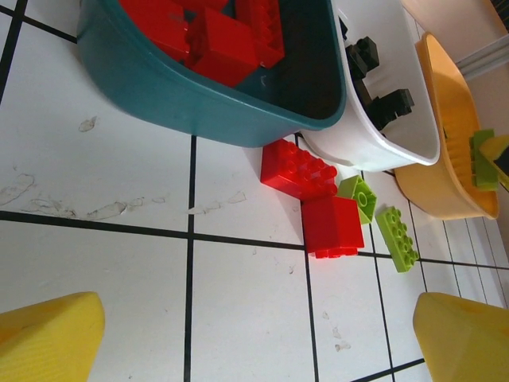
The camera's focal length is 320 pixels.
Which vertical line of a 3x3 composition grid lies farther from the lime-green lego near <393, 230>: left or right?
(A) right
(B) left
B
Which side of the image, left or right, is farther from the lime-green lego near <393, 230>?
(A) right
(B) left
B
